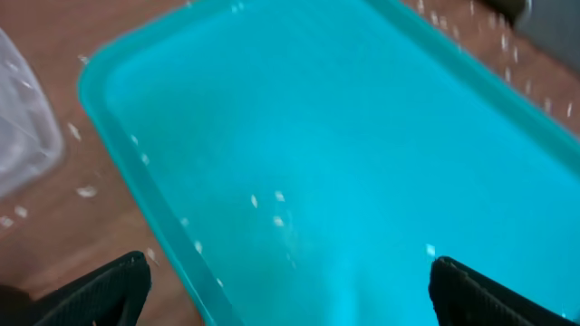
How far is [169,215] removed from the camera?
0.221 m

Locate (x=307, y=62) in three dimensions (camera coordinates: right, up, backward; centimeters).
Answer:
(1.5, 9.7, -28.2)

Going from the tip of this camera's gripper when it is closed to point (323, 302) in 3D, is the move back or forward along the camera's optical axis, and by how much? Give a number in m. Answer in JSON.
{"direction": "forward", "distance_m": 0.106}

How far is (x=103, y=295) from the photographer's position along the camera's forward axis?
0.238 ft

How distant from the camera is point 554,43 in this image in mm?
283

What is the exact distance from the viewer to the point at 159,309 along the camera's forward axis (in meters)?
0.201

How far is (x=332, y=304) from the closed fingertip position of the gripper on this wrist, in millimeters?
126

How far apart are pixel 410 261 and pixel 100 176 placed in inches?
9.93

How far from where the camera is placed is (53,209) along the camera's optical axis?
0.229 metres

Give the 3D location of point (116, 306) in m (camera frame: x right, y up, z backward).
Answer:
(-0.048, -0.039, -0.080)

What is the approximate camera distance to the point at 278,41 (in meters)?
0.293

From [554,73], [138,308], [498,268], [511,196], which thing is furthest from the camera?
[554,73]

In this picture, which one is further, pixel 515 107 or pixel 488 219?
pixel 515 107

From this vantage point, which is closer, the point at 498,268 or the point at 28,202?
the point at 498,268

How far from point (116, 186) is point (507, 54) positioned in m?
0.378

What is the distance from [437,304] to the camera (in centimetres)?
9.2

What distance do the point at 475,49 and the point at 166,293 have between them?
34.8 centimetres

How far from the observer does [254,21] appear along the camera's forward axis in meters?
0.303

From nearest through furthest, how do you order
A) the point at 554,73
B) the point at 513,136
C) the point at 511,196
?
the point at 511,196, the point at 513,136, the point at 554,73

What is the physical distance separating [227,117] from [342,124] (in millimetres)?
101

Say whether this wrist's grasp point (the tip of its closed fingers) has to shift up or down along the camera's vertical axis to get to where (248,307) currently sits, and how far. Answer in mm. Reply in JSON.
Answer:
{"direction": "down", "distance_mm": 64}

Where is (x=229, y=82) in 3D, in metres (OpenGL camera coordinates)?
(-0.058, 0.076, -0.273)

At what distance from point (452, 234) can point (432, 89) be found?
0.436 ft

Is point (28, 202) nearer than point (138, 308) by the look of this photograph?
No

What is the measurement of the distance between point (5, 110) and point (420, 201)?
0.355 meters

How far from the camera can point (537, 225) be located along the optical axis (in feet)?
0.722

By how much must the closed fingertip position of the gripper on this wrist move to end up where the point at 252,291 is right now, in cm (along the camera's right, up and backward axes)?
(-2.6, -5.5, -10.9)
